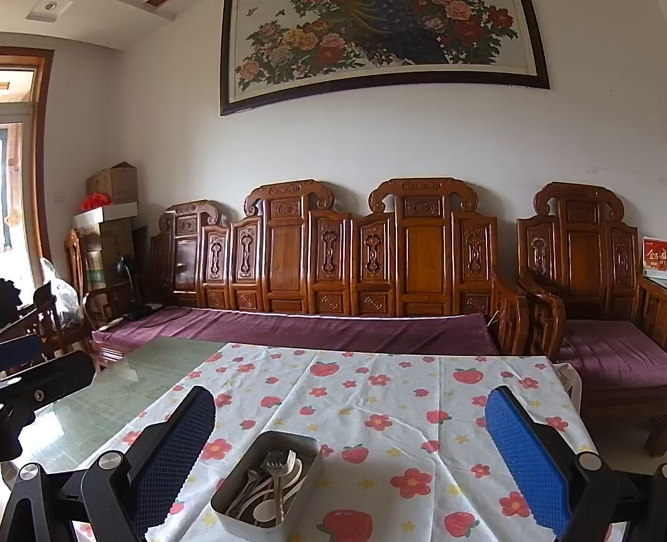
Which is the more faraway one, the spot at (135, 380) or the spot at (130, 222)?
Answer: The spot at (130, 222).
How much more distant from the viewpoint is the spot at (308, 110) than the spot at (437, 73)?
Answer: 25 cm.
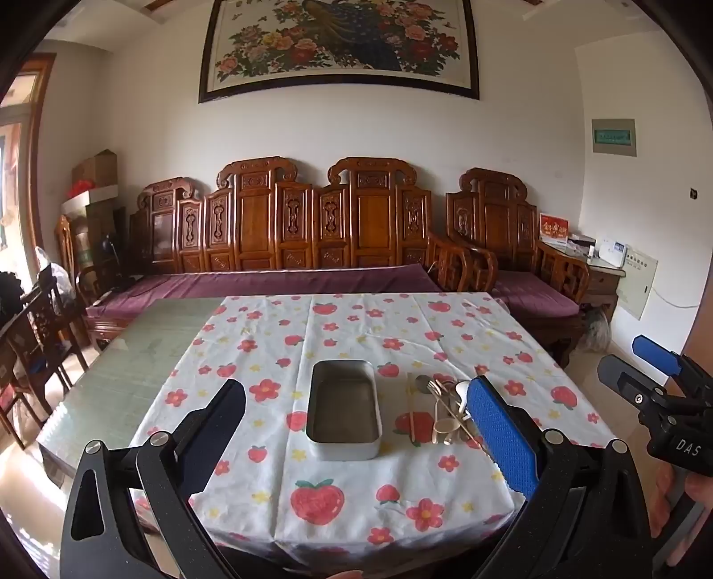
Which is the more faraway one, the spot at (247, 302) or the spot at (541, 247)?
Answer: The spot at (541, 247).
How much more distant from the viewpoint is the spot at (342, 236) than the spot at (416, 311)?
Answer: 67 cm.
